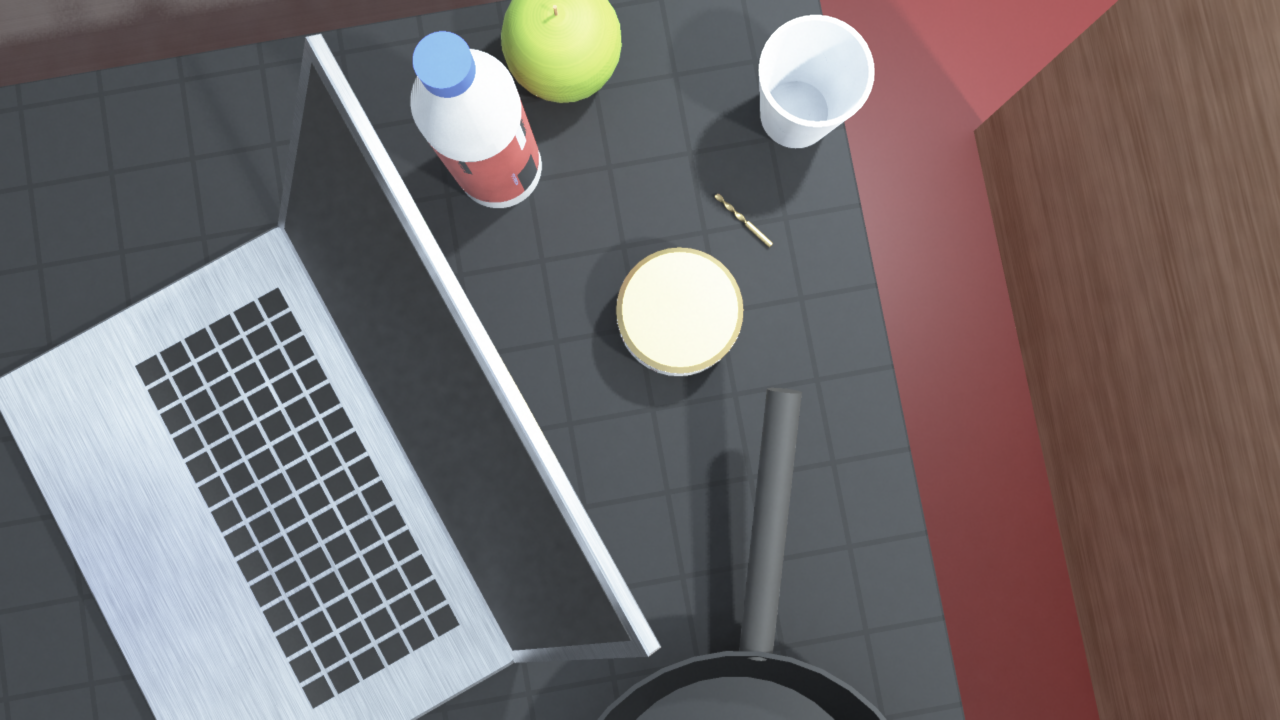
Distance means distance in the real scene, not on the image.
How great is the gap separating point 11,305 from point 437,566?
356mm

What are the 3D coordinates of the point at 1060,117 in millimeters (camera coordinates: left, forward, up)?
(-484, 1014, 279)

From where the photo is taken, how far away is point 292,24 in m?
1.031

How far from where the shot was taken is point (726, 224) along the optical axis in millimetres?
626

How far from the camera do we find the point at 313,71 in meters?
0.444

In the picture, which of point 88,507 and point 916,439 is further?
point 916,439

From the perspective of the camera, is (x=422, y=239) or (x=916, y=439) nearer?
(x=422, y=239)

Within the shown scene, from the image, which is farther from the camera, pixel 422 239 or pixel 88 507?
pixel 88 507

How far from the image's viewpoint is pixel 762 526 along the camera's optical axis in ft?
1.809

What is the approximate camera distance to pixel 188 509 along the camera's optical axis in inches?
23.55

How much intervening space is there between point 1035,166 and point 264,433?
93.8 cm

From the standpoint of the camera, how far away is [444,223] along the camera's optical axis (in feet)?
2.055

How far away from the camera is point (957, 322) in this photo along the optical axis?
4.023 ft

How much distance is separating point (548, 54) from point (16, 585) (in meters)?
0.512

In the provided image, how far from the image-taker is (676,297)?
587 millimetres

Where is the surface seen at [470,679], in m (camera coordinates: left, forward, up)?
(0.113, 0.589, -0.214)

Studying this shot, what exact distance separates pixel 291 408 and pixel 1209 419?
2.694ft

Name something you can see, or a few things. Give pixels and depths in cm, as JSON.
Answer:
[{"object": "cup", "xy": [812, 79], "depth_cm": 62.4}, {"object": "bottle", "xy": [474, 120], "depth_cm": 48.4}]
